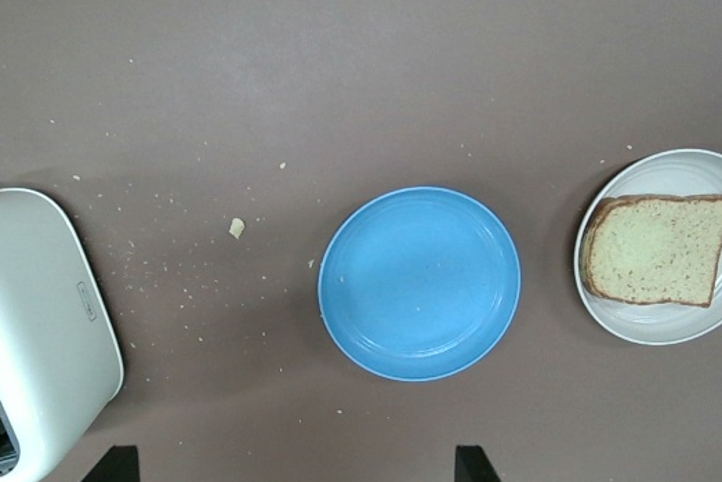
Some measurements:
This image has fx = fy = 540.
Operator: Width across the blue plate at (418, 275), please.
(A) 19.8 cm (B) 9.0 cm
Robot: A
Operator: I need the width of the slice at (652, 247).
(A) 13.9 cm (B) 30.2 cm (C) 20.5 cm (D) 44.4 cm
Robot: A
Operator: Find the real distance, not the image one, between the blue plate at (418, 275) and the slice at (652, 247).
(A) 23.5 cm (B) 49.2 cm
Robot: A
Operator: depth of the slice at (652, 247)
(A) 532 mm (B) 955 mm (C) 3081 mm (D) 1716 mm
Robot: A
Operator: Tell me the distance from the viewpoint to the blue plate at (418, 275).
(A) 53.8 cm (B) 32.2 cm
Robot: A
